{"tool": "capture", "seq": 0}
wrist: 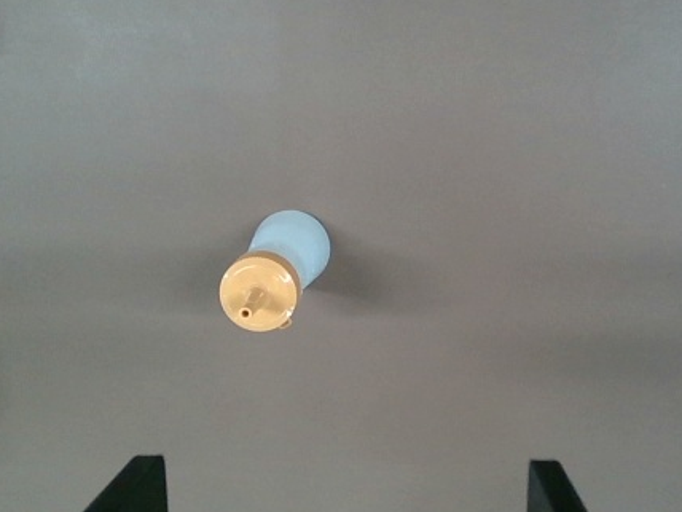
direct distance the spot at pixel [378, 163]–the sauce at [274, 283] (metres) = 0.18
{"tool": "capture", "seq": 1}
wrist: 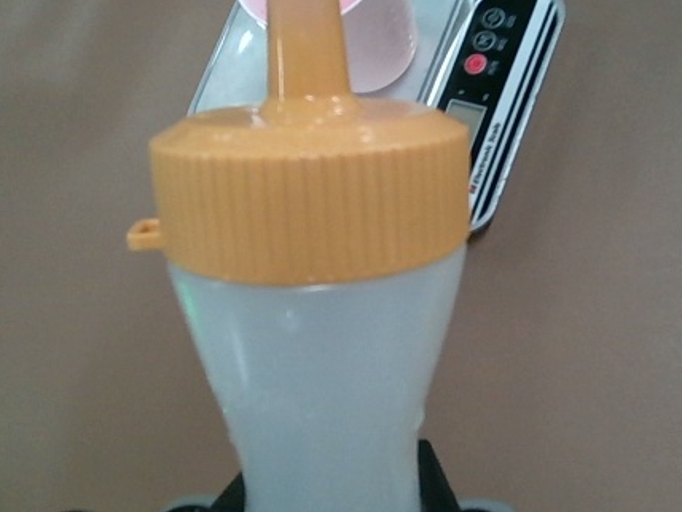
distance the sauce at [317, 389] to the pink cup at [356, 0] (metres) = 0.22
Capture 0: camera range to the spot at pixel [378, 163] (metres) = 0.55
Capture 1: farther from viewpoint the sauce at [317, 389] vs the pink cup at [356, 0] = pink cup
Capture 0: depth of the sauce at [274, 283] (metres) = 0.42
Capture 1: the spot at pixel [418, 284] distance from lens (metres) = 0.09
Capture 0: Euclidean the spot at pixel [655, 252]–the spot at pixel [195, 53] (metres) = 0.45
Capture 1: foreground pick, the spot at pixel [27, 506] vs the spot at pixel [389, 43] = spot at pixel [389, 43]
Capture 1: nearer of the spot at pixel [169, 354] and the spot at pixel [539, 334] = spot at pixel [539, 334]
